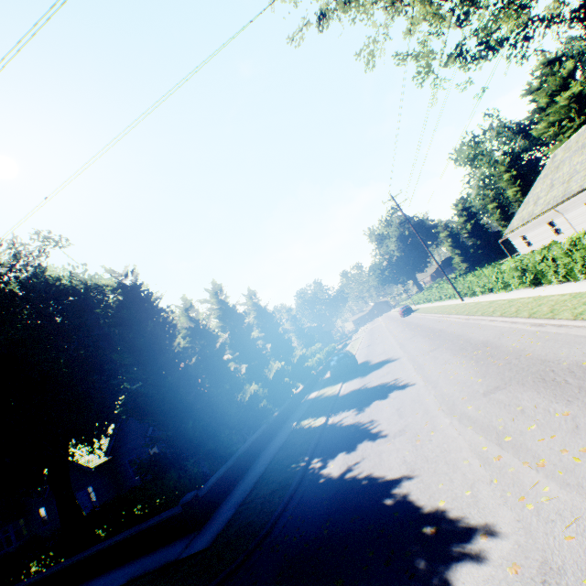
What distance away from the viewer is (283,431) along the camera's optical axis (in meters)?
15.0

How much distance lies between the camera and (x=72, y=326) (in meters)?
14.2

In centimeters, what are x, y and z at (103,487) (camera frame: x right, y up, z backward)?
(-1336, -1369, -2061)

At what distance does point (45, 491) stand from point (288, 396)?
62.9 feet

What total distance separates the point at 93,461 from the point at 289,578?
887 inches

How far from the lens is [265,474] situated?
33.2ft

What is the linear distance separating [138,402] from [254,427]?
585cm

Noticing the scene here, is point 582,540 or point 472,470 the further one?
point 472,470

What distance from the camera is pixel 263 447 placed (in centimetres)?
1384

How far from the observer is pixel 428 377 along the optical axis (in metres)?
11.0

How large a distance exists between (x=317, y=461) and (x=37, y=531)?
1146 inches

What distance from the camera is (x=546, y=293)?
43.2ft

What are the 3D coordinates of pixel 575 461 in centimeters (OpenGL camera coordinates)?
(387, -230, -402)

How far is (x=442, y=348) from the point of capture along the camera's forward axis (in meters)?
14.1

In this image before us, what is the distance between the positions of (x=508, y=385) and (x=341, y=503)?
4.82 m

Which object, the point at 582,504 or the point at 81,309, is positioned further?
the point at 81,309

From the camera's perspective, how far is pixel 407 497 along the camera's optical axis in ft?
16.9

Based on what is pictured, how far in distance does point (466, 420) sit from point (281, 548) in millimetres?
4722

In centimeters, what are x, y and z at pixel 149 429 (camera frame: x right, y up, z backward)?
(-941, -899, -1925)

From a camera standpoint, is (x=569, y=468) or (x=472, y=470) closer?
(x=569, y=468)

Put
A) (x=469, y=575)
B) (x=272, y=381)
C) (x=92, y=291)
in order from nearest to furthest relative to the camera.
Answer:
1. (x=469, y=575)
2. (x=92, y=291)
3. (x=272, y=381)

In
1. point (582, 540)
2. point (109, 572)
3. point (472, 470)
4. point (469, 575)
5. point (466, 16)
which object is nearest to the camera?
point (582, 540)

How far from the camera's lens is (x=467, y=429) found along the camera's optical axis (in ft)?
20.4
